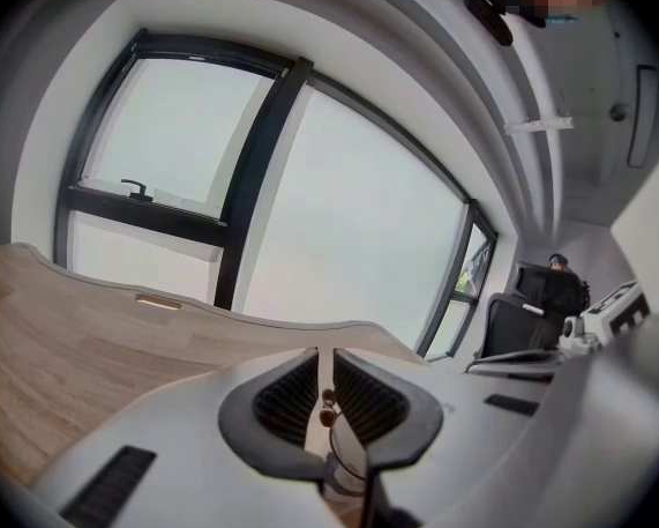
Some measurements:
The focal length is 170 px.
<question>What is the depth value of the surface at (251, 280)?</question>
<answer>30.6 inches</answer>
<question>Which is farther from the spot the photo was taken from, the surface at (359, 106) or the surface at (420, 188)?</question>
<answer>the surface at (420, 188)</answer>
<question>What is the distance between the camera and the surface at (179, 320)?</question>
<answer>11.1 inches</answer>
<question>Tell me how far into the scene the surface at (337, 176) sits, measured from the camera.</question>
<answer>33.0 inches</answer>
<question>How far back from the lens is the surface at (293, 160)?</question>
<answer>28.9 inches</answer>
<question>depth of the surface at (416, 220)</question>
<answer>44.4 inches</answer>
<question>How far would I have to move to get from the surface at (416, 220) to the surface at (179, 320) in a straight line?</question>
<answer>51.6 inches</answer>
